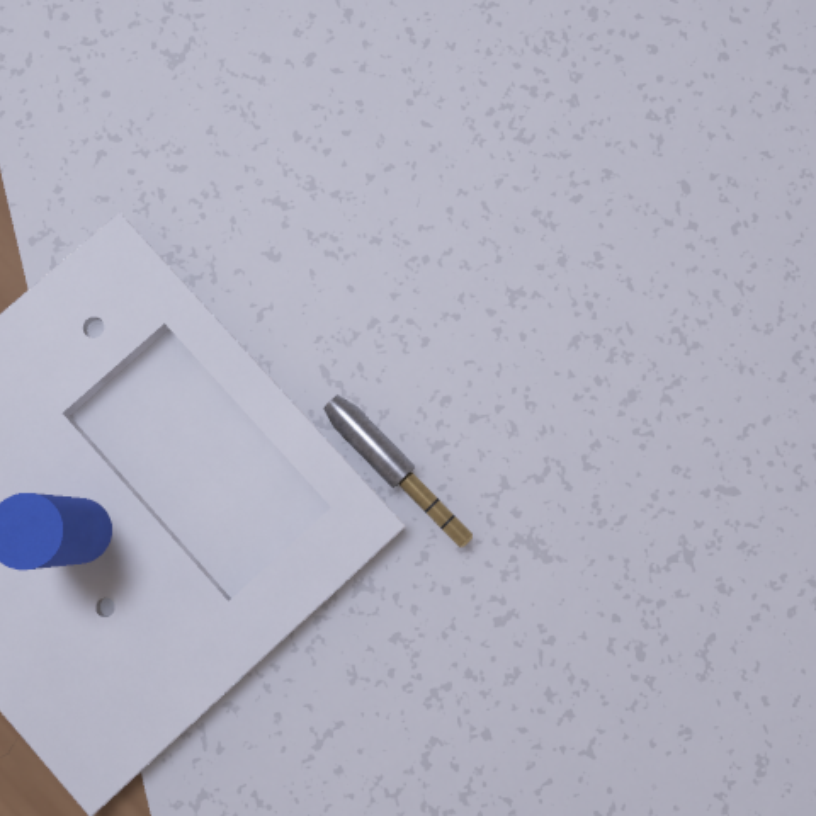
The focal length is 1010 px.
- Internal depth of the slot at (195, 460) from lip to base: 0.8 centimeters
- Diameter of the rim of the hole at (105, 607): 0.6 centimeters
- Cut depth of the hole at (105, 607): 0.5 centimeters
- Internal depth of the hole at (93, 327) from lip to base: 0.5 centimeters
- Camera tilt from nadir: 7 deg
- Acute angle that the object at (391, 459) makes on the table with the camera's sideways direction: 46 deg
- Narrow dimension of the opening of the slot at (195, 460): 4.5 centimeters
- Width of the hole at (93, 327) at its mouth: 0.7 centimeters
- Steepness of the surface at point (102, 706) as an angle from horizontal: 0 deg
